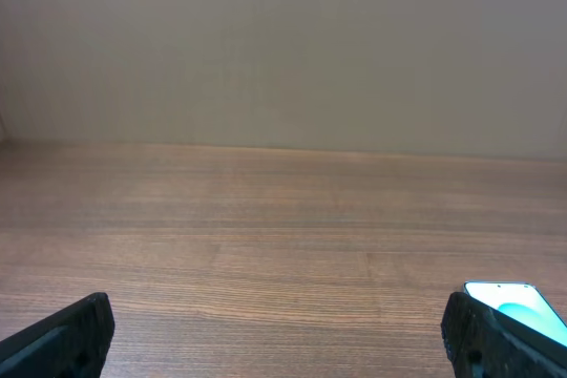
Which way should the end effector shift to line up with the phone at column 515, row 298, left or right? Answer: Right, I think.
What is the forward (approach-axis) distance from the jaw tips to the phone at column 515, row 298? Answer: Looks like 6.7 inches.
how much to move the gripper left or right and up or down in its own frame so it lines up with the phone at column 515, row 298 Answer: It's 8.7 inches right and 6.3 inches down in the gripper's frame.
